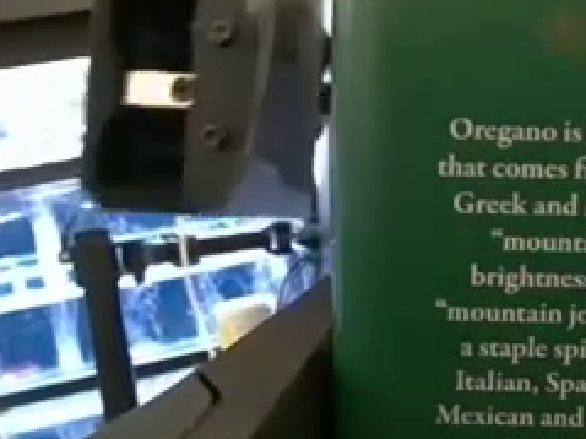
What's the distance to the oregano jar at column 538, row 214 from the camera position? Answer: ~7.5 centimetres
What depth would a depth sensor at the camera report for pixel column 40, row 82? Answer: ~349.4 centimetres
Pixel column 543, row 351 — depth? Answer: ~7.6 centimetres
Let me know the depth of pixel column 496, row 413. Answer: ~7.8 centimetres
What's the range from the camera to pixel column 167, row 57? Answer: ~21.5 centimetres
